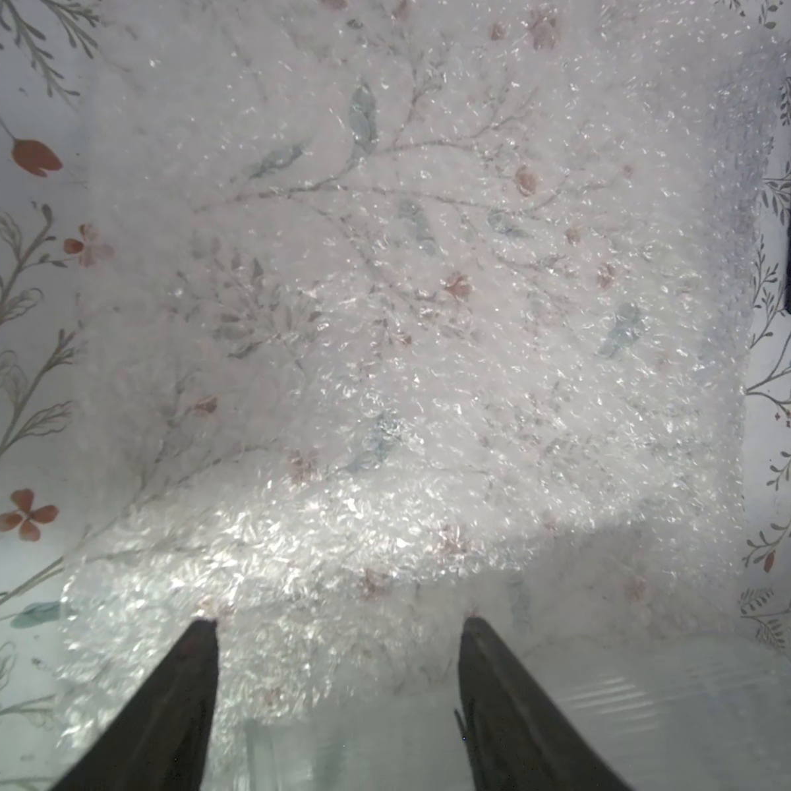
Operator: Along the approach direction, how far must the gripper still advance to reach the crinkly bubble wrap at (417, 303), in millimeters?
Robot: 97
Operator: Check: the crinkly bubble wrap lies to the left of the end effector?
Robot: Nope.
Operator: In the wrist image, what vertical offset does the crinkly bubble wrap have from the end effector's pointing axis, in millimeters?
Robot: 42 up
